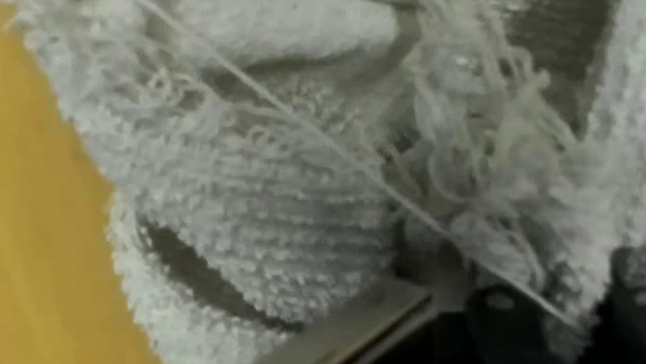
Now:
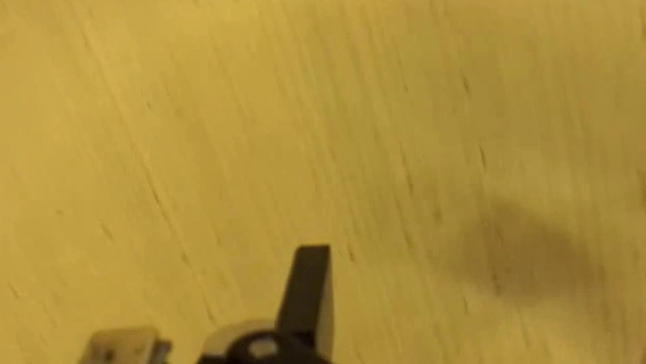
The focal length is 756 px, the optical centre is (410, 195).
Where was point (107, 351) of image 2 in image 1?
on the gripper
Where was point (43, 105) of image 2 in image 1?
out of view
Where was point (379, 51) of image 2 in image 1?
out of view
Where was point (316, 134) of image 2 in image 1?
out of view
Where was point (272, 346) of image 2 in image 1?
on the gripper
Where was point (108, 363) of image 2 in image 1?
on the gripper
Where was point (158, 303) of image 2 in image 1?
out of view
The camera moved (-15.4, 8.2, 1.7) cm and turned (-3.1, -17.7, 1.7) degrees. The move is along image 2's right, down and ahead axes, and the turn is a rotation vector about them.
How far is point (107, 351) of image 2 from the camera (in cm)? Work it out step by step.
Same point in image 1: it moves with the camera, so can't triangulate
Depth ~ 11.3 cm
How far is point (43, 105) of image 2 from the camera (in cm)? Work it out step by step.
Same point in image 1: out of view, so can't triangulate
Depth ~ 36.7 cm
